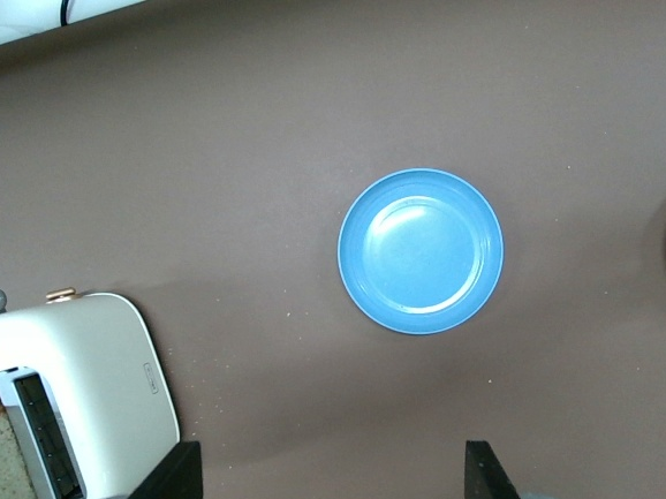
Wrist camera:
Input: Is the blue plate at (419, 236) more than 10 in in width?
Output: nope
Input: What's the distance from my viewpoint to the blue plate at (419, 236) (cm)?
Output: 54.7 cm
